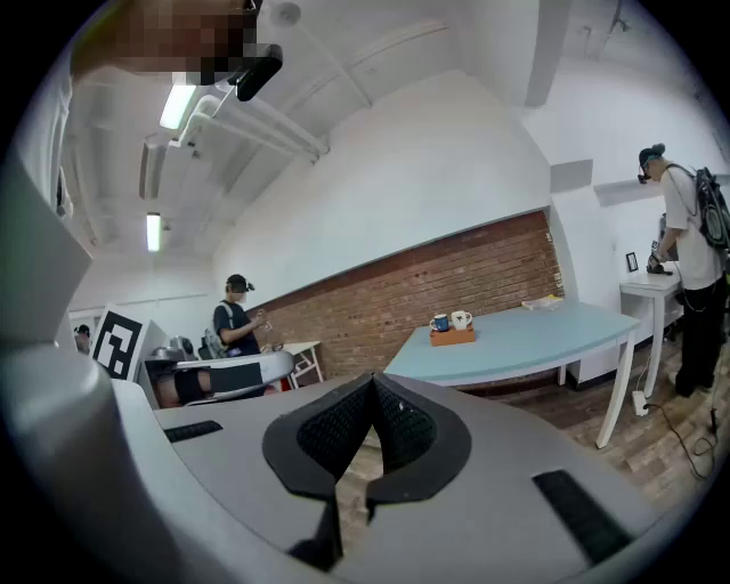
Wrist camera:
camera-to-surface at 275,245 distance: 2.01 m
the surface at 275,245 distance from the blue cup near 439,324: 2.10 m
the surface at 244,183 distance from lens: 1.87 m
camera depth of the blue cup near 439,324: 0.90 m
